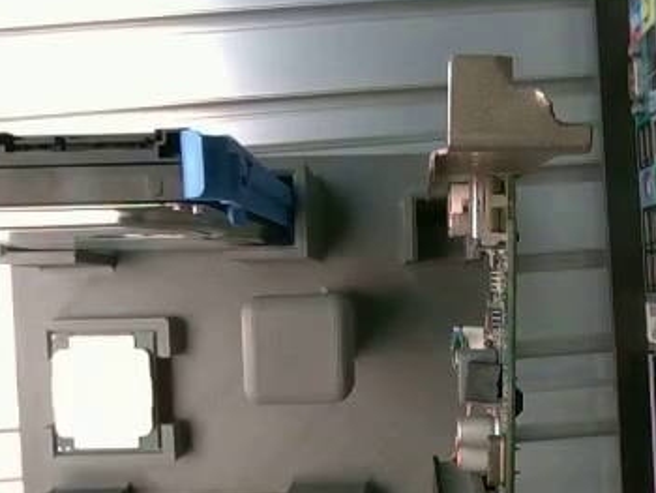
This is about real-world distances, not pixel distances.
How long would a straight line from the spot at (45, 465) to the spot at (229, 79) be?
approximately 196 mm

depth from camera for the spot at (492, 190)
approximately 146 mm

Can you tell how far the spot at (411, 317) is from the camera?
approximately 334 mm

